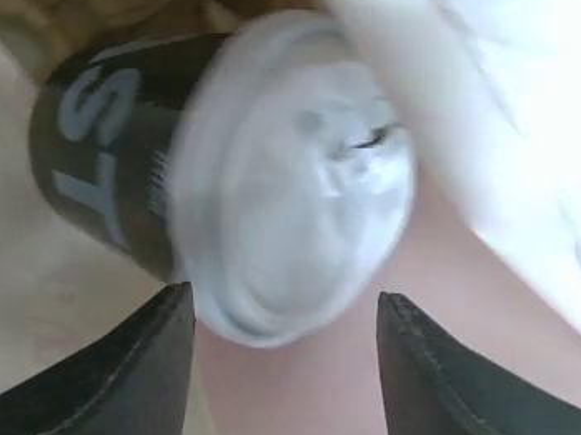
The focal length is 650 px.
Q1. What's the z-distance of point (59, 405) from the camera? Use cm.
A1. roughly 8.0 centimeters

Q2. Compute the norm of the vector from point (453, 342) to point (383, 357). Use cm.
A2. roughly 3.1 centimeters

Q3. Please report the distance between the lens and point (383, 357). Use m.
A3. roughly 0.136 meters

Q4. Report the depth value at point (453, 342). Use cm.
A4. roughly 10.7 centimeters

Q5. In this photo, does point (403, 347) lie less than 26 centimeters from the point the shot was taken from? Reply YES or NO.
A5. YES

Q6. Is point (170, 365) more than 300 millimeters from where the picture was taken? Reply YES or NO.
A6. NO

